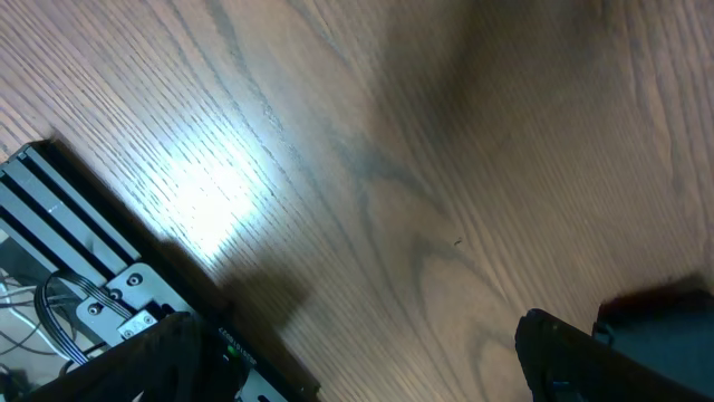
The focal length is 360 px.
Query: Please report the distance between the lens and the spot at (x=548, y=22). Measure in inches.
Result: 10.8 inches
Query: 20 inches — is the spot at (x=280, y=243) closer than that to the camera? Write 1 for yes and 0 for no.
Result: 1
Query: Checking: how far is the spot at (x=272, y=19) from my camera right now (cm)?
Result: 25.5 centimeters
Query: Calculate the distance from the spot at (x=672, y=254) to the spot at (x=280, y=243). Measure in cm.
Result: 36.5 centimeters
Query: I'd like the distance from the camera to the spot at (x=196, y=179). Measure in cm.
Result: 27.9 centimeters
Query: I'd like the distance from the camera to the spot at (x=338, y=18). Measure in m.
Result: 0.259 meters
